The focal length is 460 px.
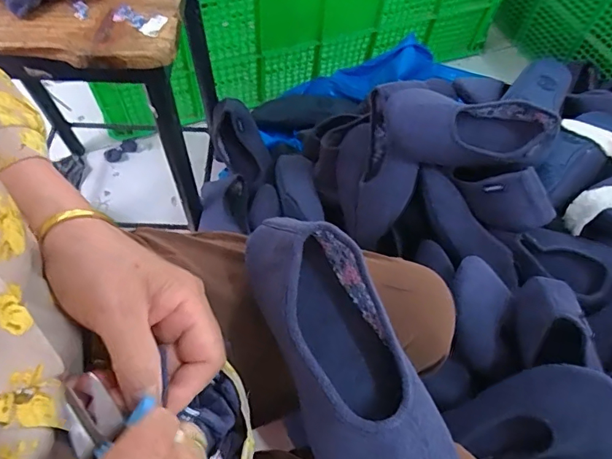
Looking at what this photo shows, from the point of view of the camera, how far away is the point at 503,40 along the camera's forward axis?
128.6 centimetres

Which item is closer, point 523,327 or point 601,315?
point 523,327

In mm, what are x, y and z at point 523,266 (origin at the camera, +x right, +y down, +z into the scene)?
(292, 49, 619)

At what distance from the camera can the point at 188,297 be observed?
25.8cm

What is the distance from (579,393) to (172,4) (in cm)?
60.3

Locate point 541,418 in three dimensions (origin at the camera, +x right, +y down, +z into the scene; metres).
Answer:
(0.251, 0.201, 0.491)

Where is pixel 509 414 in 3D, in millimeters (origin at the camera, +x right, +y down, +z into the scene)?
(225, 204, 508)

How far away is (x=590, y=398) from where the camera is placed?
18.74 inches

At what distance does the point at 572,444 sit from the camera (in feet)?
1.61

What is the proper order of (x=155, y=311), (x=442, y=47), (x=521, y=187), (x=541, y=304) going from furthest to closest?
(x=442, y=47) > (x=521, y=187) > (x=541, y=304) > (x=155, y=311)

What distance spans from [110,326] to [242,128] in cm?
66.8

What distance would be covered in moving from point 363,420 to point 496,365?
343 millimetres

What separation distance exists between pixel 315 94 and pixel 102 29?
66.4 cm

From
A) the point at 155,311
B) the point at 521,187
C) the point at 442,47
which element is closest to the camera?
the point at 155,311

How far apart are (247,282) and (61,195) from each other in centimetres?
16.7

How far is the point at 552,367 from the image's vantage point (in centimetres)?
50.3

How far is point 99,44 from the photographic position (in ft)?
1.51

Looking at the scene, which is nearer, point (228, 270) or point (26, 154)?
point (26, 154)

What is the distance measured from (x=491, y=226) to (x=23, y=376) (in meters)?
0.58

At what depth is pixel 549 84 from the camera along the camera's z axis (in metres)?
0.74

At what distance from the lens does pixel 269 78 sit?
1136 millimetres

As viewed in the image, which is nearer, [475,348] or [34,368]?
[34,368]

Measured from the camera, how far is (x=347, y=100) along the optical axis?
41.83 inches
